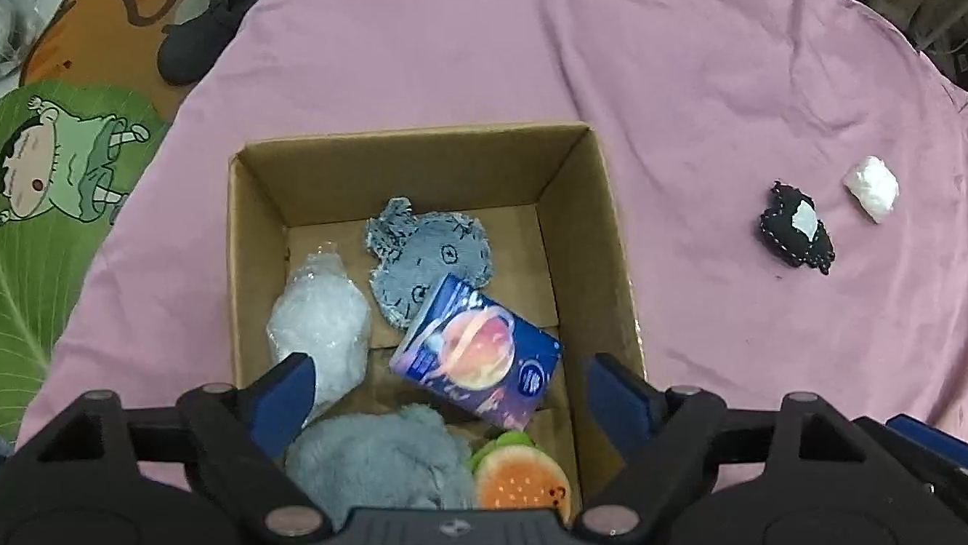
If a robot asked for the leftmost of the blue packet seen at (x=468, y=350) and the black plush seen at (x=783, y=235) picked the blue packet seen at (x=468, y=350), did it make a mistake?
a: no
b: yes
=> a
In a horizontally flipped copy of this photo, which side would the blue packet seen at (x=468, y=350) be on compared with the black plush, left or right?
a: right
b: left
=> a
